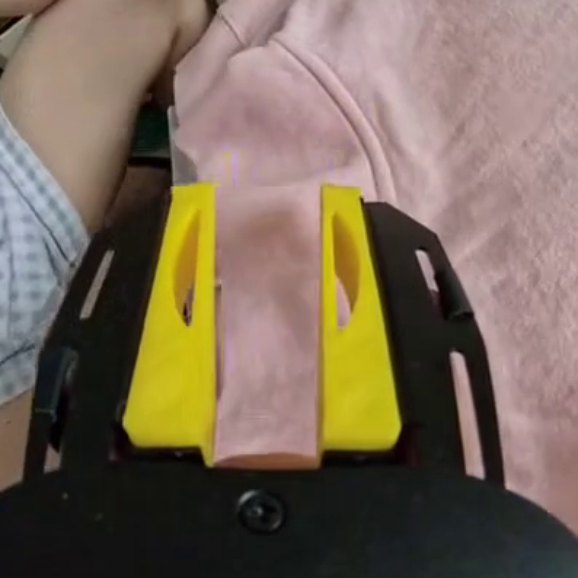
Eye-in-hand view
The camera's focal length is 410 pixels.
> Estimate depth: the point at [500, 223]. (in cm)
19.6
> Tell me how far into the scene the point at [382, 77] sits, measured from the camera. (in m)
0.227
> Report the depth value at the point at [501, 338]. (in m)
0.185
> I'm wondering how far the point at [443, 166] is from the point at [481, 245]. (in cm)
4.9
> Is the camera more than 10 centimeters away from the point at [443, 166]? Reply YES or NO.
YES
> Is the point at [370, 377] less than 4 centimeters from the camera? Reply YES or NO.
NO
